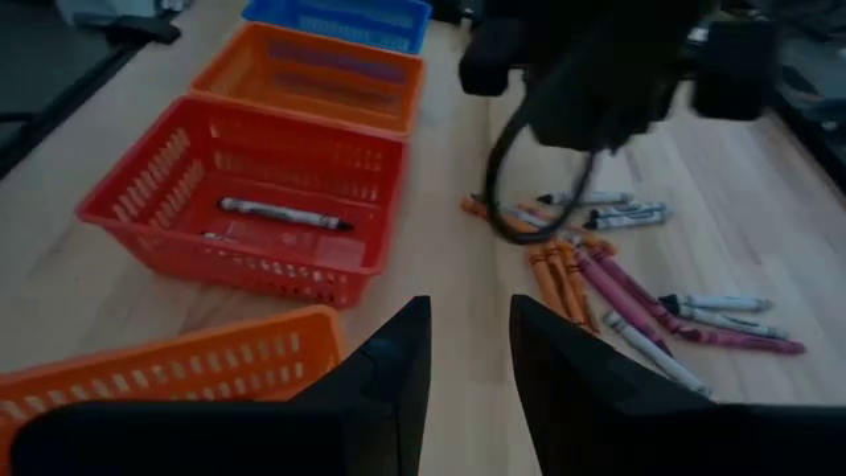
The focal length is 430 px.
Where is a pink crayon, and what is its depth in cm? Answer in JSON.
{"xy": [603, 283], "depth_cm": 30.4}
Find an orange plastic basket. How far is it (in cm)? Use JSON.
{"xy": [315, 77], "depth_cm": 37.4}
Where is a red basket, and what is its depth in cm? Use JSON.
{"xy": [218, 151], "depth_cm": 29.7}
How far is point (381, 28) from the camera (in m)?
0.450
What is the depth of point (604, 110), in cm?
21.1
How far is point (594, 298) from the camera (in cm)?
30.1
